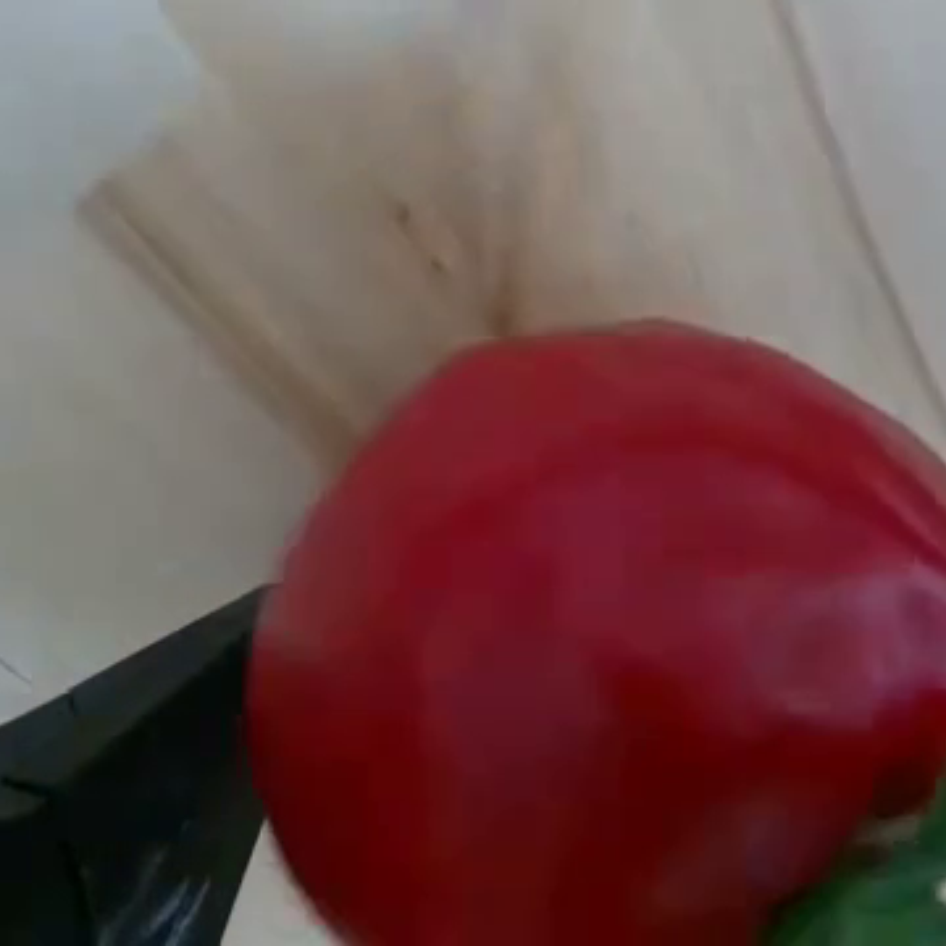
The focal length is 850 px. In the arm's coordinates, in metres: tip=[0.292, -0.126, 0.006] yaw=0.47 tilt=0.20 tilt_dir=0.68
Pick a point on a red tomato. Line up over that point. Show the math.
Red tomato: pixel (631, 639)
Where the gripper would land: (584, 625)
Offset right in the picture ≈ -0.009 m, after correcting for the viewing angle (in raw pixels, the point is right of the landing spot)
Offset up in the picture ≈ 0.020 m
Picture right, in the arm's axes = (cos(yaw), sin(yaw)) = (cos(0.47), sin(0.47)) = (0.892, 0.453)
Picture up, in the arm's axes = (-sin(yaw), cos(yaw)) = (-0.453, 0.892)
Move = offset right * picture right + offset up * picture up = -0.009 * (0.892, 0.453) + 0.020 * (-0.453, 0.892) = (-0.017, 0.014) m
Target = tip + move = (0.292, -0.126) + (-0.017, 0.014) = (0.275, -0.112) m
Distance to move = sqrt((-0.017)^2 + 0.014^2) = 0.022 m
Lined up before moving (within 0.02 m)? 0.022 >= 0.02, so no
